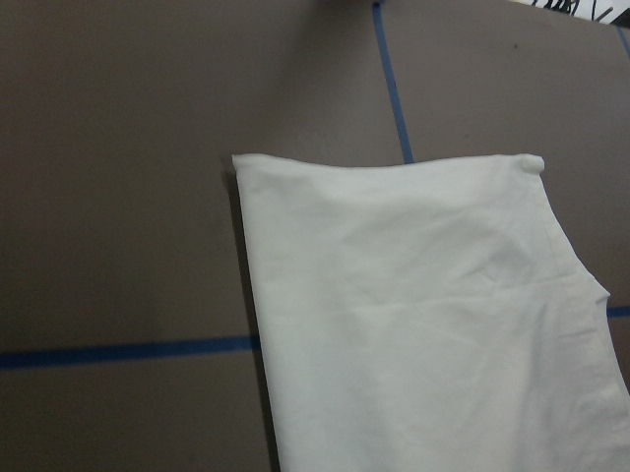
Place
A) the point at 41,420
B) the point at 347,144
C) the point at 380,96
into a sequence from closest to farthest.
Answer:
the point at 41,420, the point at 347,144, the point at 380,96

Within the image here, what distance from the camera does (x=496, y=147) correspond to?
0.411 metres

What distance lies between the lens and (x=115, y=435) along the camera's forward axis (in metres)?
0.234

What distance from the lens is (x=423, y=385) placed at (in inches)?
11.98

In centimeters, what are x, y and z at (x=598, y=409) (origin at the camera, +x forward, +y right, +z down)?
(35.4, 22.0, 13.3)

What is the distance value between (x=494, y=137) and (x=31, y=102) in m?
0.361

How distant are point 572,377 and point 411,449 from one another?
0.518 feet

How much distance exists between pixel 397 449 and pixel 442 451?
33mm

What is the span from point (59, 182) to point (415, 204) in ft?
0.793

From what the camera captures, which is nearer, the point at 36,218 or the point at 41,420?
the point at 41,420

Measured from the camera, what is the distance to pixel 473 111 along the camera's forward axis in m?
0.415

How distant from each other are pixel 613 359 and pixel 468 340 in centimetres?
14.7

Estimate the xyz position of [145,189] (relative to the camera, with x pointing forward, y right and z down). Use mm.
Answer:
(282, -105, -30)

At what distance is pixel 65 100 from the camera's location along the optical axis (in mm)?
281

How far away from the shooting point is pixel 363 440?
27.6cm

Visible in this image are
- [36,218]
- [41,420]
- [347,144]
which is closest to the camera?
[41,420]

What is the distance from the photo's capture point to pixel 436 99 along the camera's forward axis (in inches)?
15.86

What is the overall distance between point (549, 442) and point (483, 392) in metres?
0.065

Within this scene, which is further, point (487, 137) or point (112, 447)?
point (487, 137)

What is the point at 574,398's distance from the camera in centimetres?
34.9

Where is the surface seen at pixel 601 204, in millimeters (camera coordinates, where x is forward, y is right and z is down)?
(439, 276, -33)

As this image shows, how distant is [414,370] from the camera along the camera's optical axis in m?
0.306

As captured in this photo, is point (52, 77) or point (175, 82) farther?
point (175, 82)
